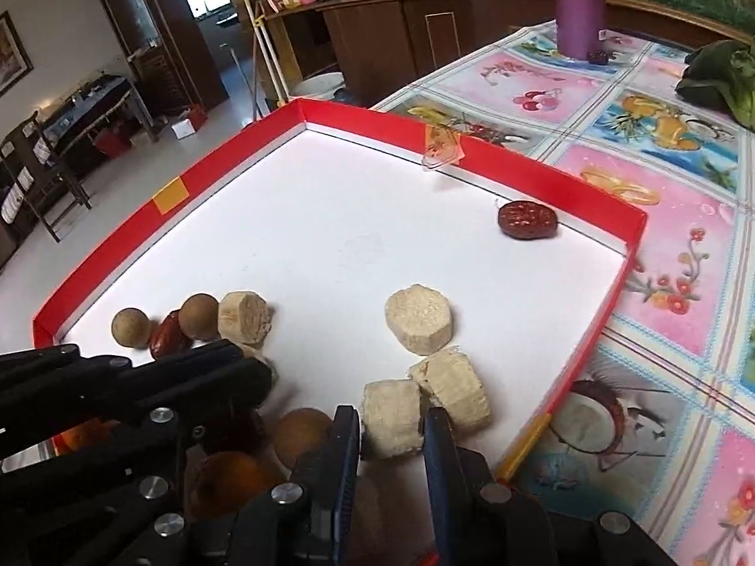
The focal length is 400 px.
> If I'm looking through this camera, how far away is the purple bottle?
31.6 centimeters.
> Estimate the distance from the camera to the chunk seen at [445, 375].
12.9 centimeters.
> How long is the chunk seen at [445, 375] in reality?
2.9 centimeters.
> Looking at this photo, what's the depth of the pale round fruit seen at [132, 329]?
17.1 centimeters.
> Would you mind estimating how wide the chunk seen at [445, 375] is?
1.6 centimeters.
